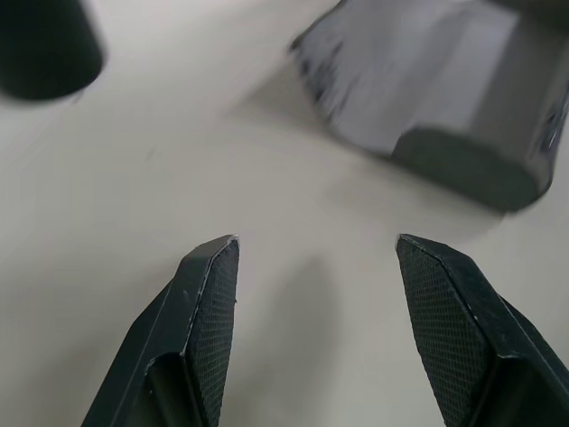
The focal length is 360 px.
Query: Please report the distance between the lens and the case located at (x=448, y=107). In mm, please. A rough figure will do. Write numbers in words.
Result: one hundred seventy-four millimetres
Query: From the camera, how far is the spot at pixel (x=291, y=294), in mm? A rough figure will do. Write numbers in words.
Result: one hundred twenty-one millimetres
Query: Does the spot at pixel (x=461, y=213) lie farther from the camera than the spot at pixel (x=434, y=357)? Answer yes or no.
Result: yes
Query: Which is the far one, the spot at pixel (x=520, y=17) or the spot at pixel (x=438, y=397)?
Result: the spot at pixel (x=520, y=17)
